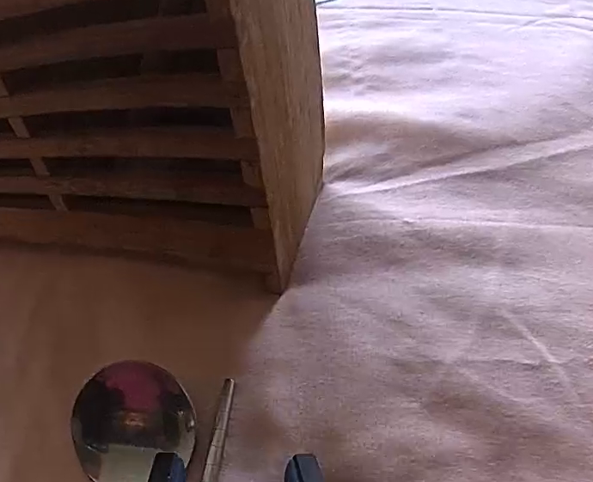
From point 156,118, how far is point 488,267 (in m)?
0.103

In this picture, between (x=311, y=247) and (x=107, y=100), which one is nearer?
(x=107, y=100)

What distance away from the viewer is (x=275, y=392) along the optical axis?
131 mm

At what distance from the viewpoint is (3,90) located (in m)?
0.122

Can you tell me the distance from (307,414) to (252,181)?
0.192 ft

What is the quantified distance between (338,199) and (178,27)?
91 millimetres

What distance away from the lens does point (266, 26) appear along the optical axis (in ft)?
0.372

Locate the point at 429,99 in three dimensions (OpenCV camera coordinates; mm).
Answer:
(57, -62, 217)

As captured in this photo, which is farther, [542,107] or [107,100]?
[542,107]

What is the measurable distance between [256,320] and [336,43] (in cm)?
17.3

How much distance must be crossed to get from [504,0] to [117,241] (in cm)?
29.3

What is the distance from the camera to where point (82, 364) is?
0.142m

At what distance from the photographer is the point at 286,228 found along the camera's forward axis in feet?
0.489

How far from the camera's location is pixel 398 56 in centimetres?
24.7

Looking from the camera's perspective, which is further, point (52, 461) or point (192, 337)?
point (192, 337)

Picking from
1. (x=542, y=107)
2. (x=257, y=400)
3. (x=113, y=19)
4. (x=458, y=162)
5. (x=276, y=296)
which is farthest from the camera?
(x=542, y=107)

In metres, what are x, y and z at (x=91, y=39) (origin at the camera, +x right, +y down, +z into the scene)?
(-0.044, -0.047, 0.107)

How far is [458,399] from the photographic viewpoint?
12.5 centimetres

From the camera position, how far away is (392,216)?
0.562 feet

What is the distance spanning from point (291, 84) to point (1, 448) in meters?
0.128

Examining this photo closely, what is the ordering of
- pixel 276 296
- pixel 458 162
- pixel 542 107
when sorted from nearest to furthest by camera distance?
pixel 276 296 → pixel 458 162 → pixel 542 107

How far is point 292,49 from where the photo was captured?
5.27 inches

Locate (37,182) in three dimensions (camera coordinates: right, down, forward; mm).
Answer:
(-77, -20, 146)
